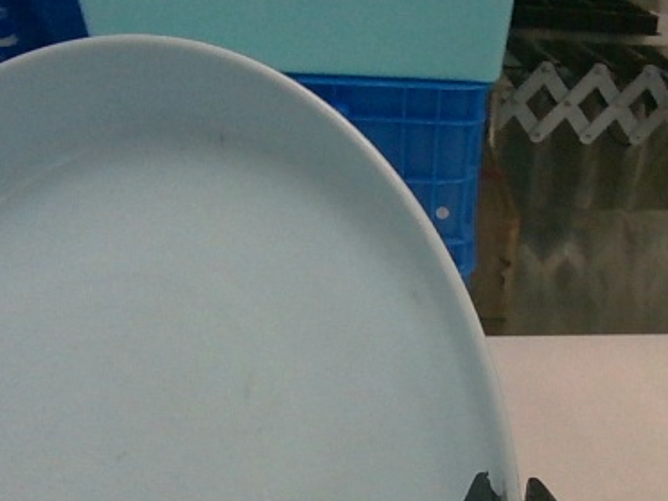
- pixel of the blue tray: <139, 426>
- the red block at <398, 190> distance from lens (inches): not in view
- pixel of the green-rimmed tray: no green-rimmed tray in this image
